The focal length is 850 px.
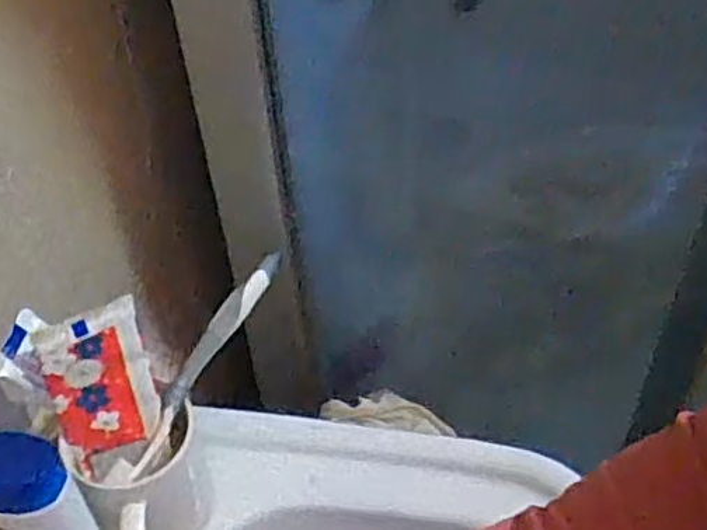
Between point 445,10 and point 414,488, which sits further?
point 445,10

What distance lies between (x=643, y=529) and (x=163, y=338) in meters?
0.511

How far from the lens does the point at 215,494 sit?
23.58 inches

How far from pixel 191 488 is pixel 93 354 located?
0.503 ft

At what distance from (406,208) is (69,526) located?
453mm

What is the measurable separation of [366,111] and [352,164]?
57 millimetres

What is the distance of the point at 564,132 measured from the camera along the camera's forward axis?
776 mm

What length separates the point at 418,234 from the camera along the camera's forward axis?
851 mm

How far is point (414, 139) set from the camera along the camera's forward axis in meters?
0.801

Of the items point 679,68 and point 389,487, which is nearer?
point 389,487

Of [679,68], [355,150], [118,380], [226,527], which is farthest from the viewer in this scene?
[355,150]

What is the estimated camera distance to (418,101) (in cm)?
78.4

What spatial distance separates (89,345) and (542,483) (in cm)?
32.2

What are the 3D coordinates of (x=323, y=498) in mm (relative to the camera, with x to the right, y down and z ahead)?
(-21, 164, 600)

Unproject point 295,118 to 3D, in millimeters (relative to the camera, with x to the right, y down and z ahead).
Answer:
(-52, -132, 769)

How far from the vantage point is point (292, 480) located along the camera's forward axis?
608 millimetres

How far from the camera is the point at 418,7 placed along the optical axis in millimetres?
753

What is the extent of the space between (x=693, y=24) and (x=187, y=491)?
52.4 cm

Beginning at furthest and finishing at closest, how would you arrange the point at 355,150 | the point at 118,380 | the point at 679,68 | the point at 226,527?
the point at 355,150 → the point at 679,68 → the point at 226,527 → the point at 118,380

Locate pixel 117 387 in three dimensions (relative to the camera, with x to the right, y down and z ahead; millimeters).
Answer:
(-143, 74, 520)

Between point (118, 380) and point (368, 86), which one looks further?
point (368, 86)

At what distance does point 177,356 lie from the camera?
809 millimetres

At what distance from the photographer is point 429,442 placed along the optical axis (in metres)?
0.614
